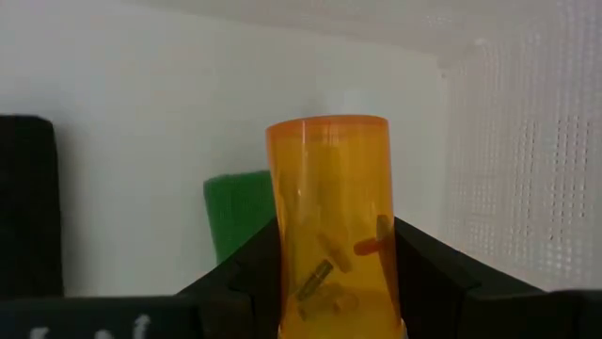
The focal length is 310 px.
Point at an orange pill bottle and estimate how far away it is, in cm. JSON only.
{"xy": [331, 221], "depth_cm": 7.9}
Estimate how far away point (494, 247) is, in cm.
21.7
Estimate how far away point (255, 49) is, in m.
0.19
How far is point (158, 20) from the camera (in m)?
0.18
